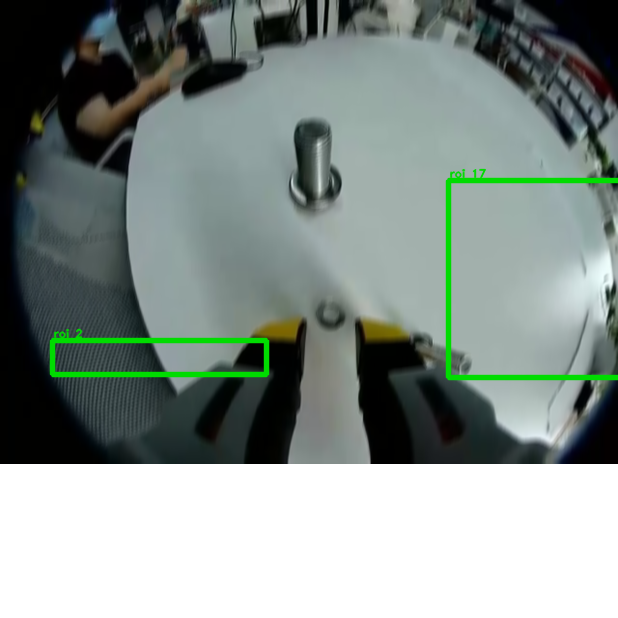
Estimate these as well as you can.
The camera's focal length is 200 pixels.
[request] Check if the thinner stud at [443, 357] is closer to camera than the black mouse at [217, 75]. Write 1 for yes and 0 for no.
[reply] 1
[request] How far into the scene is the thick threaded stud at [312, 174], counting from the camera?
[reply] 11.4 centimeters
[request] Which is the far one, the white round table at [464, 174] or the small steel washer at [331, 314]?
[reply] The white round table
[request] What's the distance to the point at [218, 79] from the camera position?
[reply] 21.4 centimeters
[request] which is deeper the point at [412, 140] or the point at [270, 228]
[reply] The point at [412, 140]
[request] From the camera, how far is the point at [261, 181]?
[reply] 16.0 centimeters
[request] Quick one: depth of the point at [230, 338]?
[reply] 11.9 centimeters
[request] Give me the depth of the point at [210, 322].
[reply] 12.2 centimeters
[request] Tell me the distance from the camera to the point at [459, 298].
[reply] 12.5 centimeters
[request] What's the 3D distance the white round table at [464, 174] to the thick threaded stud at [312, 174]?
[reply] 16.2 centimeters
